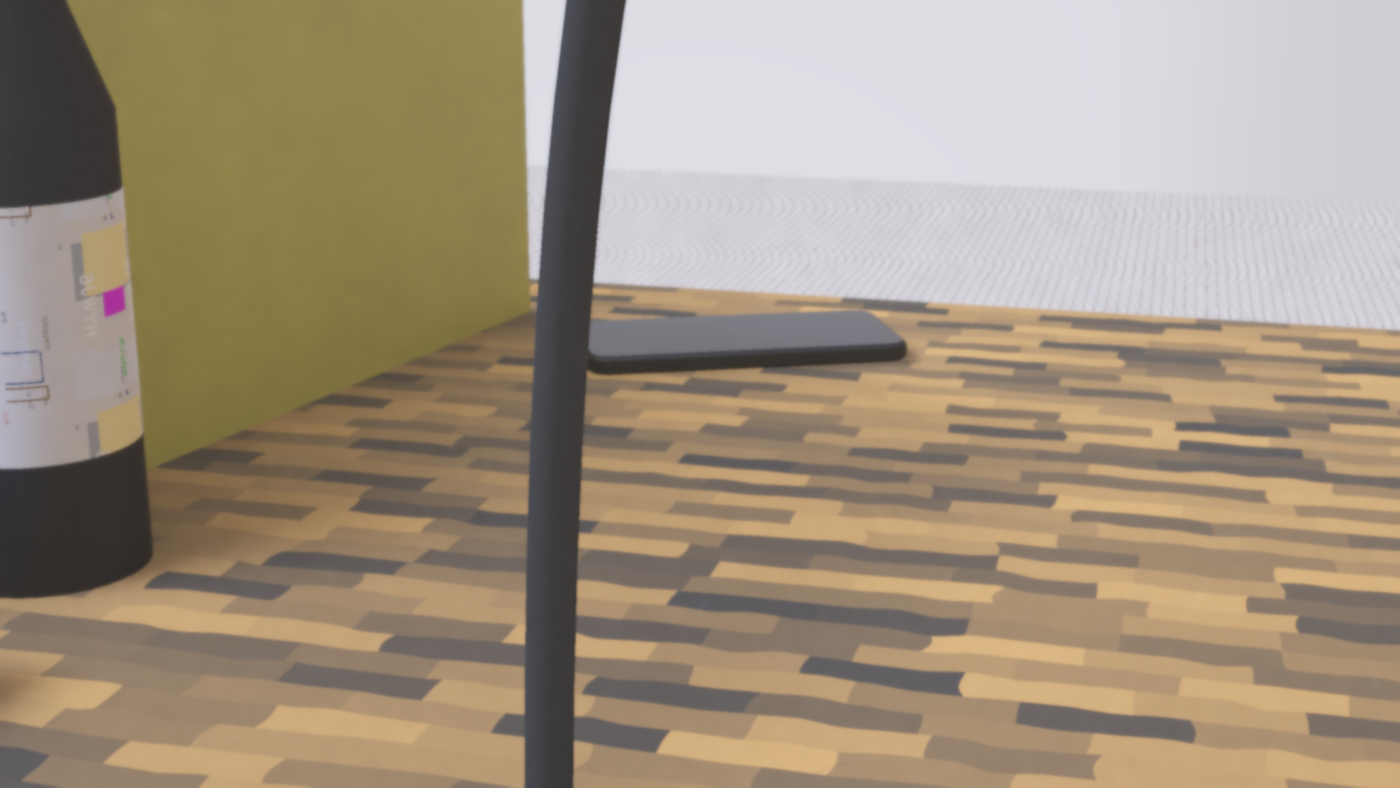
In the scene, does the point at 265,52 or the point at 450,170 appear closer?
the point at 265,52

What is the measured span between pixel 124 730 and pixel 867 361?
1.357ft

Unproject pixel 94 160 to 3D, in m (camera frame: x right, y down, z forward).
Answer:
(-0.171, -0.066, 0.520)

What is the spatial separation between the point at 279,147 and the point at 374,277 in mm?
85

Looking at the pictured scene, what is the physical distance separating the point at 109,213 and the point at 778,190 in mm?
4554

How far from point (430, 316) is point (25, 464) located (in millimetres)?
297

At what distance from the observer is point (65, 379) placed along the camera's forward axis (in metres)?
0.524

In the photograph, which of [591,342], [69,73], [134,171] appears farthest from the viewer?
[591,342]

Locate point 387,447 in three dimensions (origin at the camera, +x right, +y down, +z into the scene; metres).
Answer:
(-0.115, 0.020, 0.678)

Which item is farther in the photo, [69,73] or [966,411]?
[966,411]

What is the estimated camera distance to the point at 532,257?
4.157 meters

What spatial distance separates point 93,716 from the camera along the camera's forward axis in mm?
462

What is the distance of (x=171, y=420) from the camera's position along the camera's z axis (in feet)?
2.166

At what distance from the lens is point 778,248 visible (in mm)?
4263

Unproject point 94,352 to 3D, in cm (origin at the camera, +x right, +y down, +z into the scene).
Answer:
(-17.4, -1.2, 52.9)

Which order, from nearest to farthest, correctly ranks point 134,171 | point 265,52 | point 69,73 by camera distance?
point 69,73 → point 134,171 → point 265,52

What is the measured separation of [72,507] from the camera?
1.751 feet

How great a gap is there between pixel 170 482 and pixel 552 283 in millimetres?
401

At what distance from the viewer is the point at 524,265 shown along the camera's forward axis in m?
0.878

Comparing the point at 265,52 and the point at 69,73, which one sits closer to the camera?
the point at 69,73

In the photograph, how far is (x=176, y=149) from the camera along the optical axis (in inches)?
25.42

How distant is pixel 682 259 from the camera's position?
414.0cm
